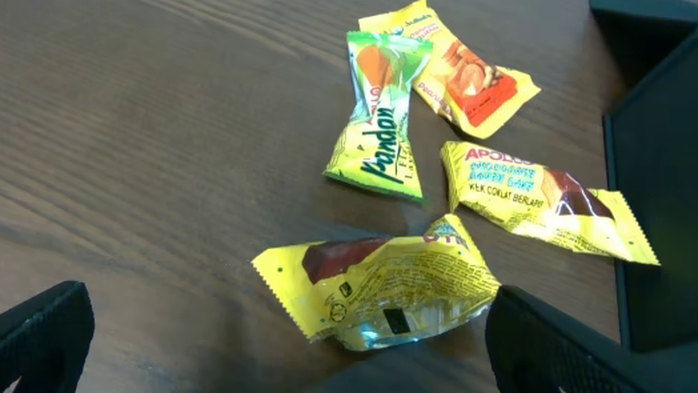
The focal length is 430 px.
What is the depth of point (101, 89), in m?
0.271
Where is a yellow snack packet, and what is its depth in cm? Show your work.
Position in the image: (380, 292)
Edge pixels: (284, 306), (487, 267)
Size in pixels = sqrt((487 - 284)**2 + (306 - 267)**2) = 207 px
Real size ~ 9.2 cm
Depth = focal length * real size / size in pixels = 430 * 9.2 / 207 = 19.1 cm
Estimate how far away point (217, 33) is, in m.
0.317
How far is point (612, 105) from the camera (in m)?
0.326
